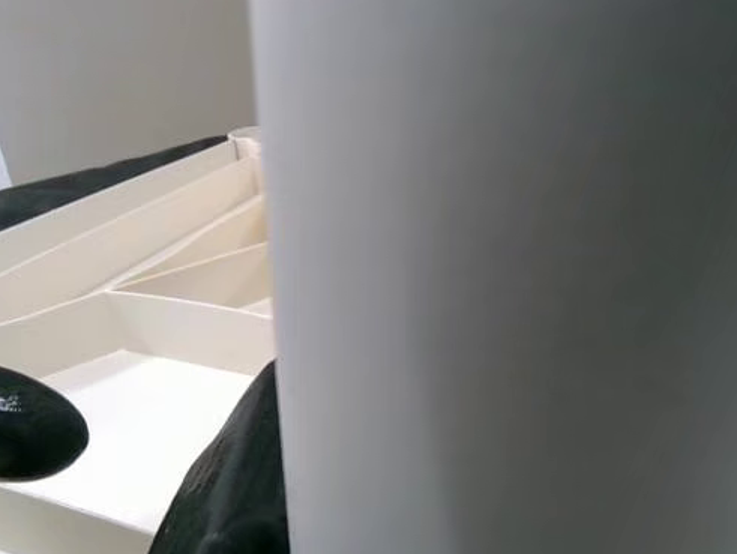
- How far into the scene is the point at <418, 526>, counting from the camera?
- The camera is 0.062 meters from the point at <418, 526>.
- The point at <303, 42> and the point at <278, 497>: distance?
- Around 0.046 meters.
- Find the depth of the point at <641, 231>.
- 0.048 meters.
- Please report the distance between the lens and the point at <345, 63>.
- Looks like 0.052 meters.
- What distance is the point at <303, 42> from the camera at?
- Roughly 0.054 meters from the viewpoint.
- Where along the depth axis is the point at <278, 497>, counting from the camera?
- 0.066 meters, roughly.
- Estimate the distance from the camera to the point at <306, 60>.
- 0.054 meters from the camera.
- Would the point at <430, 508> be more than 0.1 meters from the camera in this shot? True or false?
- False
